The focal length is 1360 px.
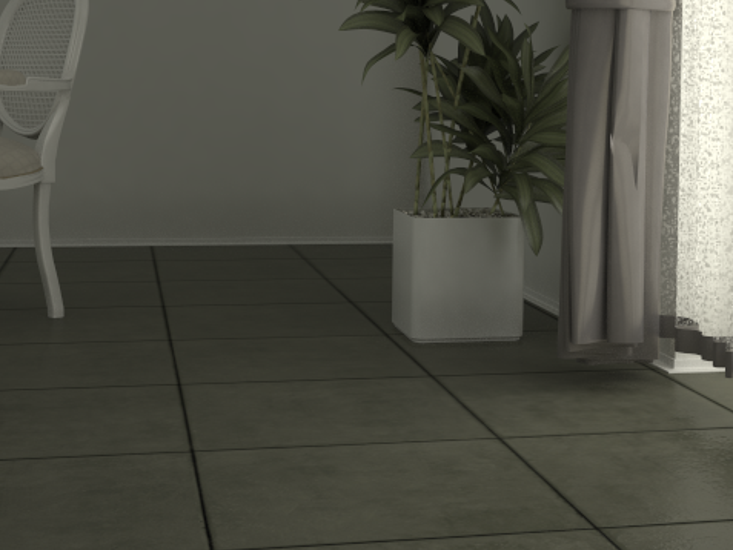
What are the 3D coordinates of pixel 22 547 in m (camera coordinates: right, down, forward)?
(-0.52, 0.41, 2.15)

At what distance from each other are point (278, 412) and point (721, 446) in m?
0.95

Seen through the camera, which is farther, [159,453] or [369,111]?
[369,111]

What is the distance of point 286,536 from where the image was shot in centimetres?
220

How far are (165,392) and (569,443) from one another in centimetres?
98

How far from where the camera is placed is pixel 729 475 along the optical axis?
2.55 metres

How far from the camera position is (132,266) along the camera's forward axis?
545 cm

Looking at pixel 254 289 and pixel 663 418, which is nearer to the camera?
pixel 663 418

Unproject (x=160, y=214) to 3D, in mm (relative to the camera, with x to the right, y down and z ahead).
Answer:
(-927, -278, 6187)

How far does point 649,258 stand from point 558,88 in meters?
0.58

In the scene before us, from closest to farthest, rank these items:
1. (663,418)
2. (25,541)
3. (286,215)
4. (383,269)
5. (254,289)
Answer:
1. (25,541)
2. (663,418)
3. (254,289)
4. (383,269)
5. (286,215)

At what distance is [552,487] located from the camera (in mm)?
2467

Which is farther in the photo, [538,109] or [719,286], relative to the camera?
[538,109]

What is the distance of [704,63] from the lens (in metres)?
3.11

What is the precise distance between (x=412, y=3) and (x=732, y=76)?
102 centimetres

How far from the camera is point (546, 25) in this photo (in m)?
4.48

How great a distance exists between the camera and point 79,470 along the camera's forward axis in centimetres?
257

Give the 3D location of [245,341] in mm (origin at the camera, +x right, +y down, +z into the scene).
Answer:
(-337, 183, 3858)

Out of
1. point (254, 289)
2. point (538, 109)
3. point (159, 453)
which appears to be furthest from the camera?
point (254, 289)

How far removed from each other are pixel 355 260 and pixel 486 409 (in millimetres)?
2699

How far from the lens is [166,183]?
6.17m

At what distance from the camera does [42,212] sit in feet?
13.7

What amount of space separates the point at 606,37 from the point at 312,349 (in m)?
1.20
